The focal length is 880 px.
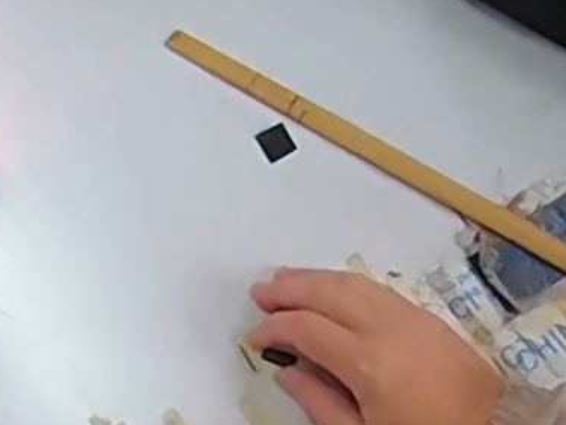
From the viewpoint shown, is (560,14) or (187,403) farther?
(560,14)

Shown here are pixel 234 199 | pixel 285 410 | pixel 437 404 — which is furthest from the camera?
pixel 234 199

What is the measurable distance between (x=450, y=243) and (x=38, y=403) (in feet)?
0.829

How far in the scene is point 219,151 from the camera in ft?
1.807

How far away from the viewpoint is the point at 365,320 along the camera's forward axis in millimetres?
467

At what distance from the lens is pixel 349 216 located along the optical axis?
53.5cm

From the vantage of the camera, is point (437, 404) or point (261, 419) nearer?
point (437, 404)

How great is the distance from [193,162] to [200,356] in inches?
4.85

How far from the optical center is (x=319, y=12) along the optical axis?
0.610 m

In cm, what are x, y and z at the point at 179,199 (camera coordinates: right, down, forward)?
(-6.3, -0.8, 53.7)

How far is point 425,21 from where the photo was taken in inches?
23.35

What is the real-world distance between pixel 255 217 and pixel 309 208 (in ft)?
0.109

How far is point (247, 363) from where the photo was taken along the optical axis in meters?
0.498

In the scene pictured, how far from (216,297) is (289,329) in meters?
0.059

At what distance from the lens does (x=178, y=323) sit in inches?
19.86

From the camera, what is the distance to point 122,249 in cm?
52.0

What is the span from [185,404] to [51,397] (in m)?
0.074

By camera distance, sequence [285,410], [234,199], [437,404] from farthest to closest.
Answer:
[234,199] → [285,410] → [437,404]

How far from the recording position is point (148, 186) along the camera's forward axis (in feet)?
1.771

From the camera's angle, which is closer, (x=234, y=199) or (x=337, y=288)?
(x=337, y=288)

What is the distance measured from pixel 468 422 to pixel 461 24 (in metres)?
0.272

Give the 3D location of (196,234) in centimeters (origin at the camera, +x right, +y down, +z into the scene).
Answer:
(-5.2, 1.3, 52.7)

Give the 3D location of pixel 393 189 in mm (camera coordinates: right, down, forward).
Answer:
(66, -14, 539)
